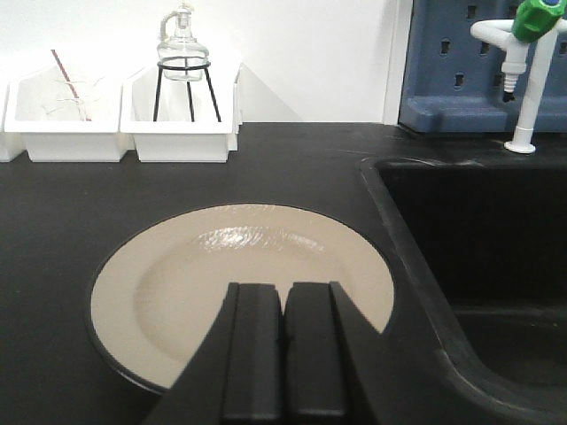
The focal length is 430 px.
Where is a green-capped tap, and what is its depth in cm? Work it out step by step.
Position in the image: (538, 17)
Edges: (514, 21), (556, 21)
Size in pixels = 556 − 514 = 42 px
True size ≈ 4.2 cm
Depth = focal length × true size / size in pixels = 430 × 4.2 / 42 = 43.0 cm
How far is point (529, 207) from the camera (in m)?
0.67
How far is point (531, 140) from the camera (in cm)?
72.8
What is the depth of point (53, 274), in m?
0.41
